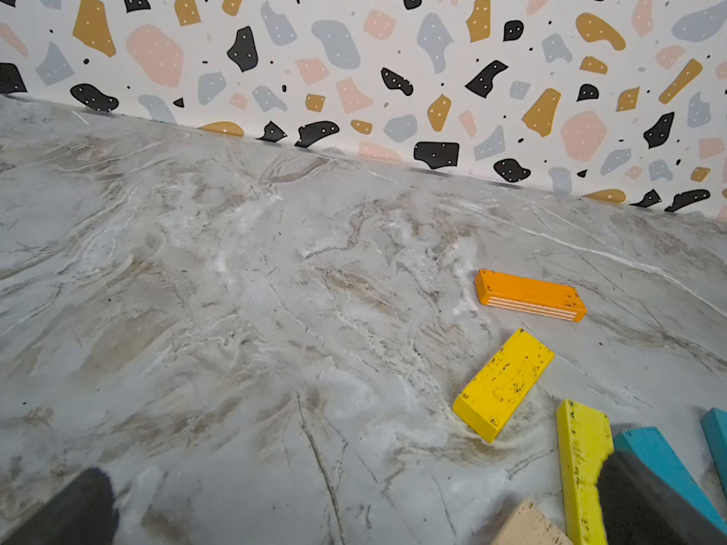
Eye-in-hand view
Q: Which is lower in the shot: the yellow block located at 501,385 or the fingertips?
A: The fingertips
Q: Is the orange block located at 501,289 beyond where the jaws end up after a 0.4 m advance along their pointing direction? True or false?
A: False
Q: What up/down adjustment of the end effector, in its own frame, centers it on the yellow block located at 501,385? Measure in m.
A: 0.137 m down
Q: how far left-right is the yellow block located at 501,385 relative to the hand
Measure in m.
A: 0.106 m to the right
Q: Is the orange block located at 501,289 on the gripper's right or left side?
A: Right
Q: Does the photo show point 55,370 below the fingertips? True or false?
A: False
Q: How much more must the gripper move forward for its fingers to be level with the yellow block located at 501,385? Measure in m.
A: 0.164 m
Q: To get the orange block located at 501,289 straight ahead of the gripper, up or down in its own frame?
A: Down
